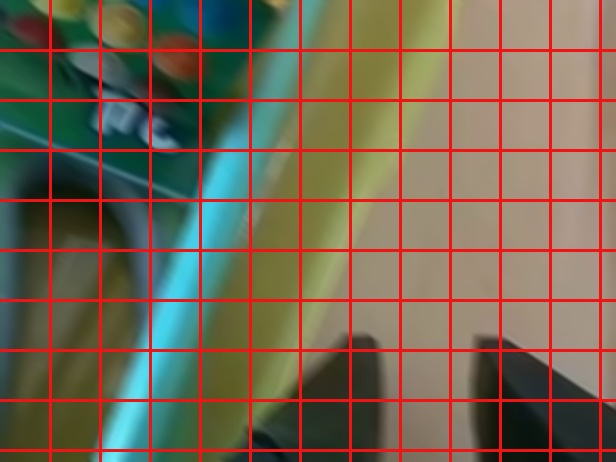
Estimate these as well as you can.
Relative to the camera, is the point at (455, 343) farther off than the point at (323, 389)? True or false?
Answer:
true
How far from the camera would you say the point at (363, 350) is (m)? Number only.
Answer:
0.10
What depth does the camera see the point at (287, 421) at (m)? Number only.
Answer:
0.08
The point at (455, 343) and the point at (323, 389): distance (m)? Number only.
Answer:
0.07
